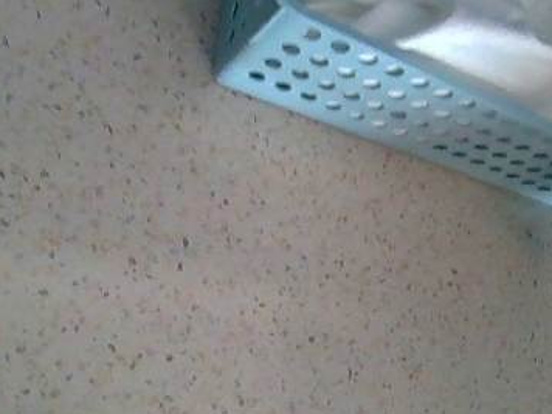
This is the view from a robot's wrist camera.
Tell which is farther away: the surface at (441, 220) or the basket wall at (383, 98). I think the surface at (441, 220).
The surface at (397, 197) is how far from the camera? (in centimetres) Close to 34.9 centimetres.
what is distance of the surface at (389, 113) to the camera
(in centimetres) The surface at (389, 113) sits about 31.1 centimetres away.
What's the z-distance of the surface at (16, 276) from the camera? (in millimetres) Maybe 235 millimetres.
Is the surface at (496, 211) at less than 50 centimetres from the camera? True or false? true
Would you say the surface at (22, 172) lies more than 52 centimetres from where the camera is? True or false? false
